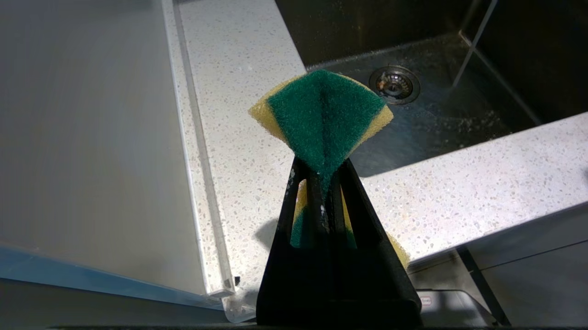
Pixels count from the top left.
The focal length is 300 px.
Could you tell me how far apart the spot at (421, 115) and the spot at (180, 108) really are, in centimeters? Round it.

Roughly 52 cm.

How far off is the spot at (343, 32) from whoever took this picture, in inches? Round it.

About 26 in from the camera.

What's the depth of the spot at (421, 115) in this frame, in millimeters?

Approximately 657 mm.

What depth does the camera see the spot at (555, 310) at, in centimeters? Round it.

Looks like 75 cm.

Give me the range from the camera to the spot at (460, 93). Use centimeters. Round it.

68 cm from the camera.

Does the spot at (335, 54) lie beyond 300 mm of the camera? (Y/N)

Y

